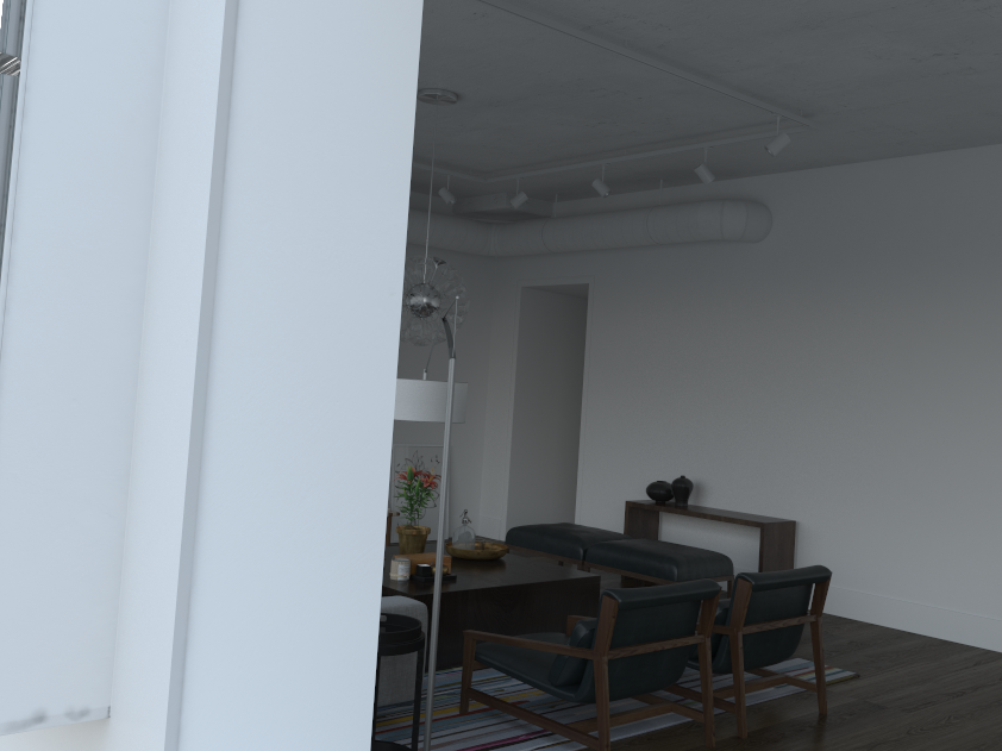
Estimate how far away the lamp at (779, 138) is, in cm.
617.0
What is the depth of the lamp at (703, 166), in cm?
707.7
